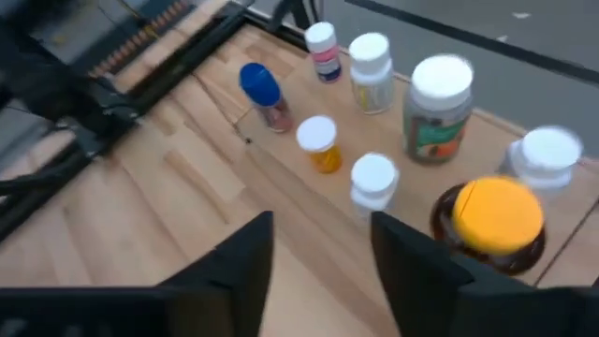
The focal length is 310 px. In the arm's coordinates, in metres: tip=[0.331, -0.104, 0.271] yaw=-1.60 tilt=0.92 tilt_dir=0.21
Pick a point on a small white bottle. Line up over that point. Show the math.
Small white bottle: pixel (375, 173)
Going straight down, the gripper lands at: (380, 307)
Error right in the picture ≈ 0.018 m
Error up in the picture ≈ 0.099 m
Picture right, in the arm's axes = (cos(yaw), sin(yaw)) = (cos(-1.60), sin(-1.60)) = (-0.029, -1.000)
Picture up, in the arm's axes = (-sin(yaw), cos(yaw)) = (1.000, -0.029)
Move = error right · picture right + error up · picture up = 0.018 · (-0.029, -1.000) + 0.099 · (1.000, -0.029) = (0.098, -0.021) m
Goal = tip + move = (0.331, -0.104) + (0.098, -0.021) = (0.429, -0.125) m
Distance to move = √(0.098² + (-0.021)²) = 0.100 m
Lined up before the move (within 0.02 m)? 0.100 ≥ 0.02, so no
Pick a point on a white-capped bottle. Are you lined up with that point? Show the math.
White-capped bottle: pixel (544, 154)
Going straight down, the gripper lands at: (380, 307)
Error right in the picture ≈ 0.151 m
Error up in the picture ≈ 0.094 m
Picture right, in the arm's axes = (cos(yaw), sin(yaw)) = (cos(-1.60), sin(-1.60)) = (-0.029, -1.000)
Picture up, in the arm's axes = (-sin(yaw), cos(yaw)) = (1.000, -0.029)
Move = error right · picture right + error up · picture up = 0.151 · (-0.029, -1.000) + 0.094 · (1.000, -0.029) = (0.090, -0.154) m
Goal = tip + move = (0.331, -0.104) + (0.090, -0.154) = (0.421, -0.258) m
Distance to move = √(0.090² + (-0.154)²) = 0.178 m
Lined up (within 0.02 m)? 0.178 ≥ 0.02, so no
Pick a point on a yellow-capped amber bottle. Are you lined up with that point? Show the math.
Yellow-capped amber bottle: pixel (488, 212)
Going straight down, the gripper lands at: (380, 307)
Error right in the picture ≈ 0.082 m
Error up in the picture ≈ 0.033 m
Picture right, in the arm's axes = (cos(yaw), sin(yaw)) = (cos(-1.60), sin(-1.60)) = (-0.029, -1.000)
Picture up, in the arm's axes = (-sin(yaw), cos(yaw)) = (1.000, -0.029)
Move = error right · picture right + error up · picture up = 0.082 · (-0.029, -1.000) + 0.033 · (1.000, -0.029) = (0.031, -0.083) m
Goal = tip + move = (0.331, -0.104) + (0.031, -0.083) = (0.362, -0.187) m
Distance to move = √(0.031² + (-0.083)²) = 0.089 m
Lined up (within 0.02 m)? 0.089 ≥ 0.02, so no
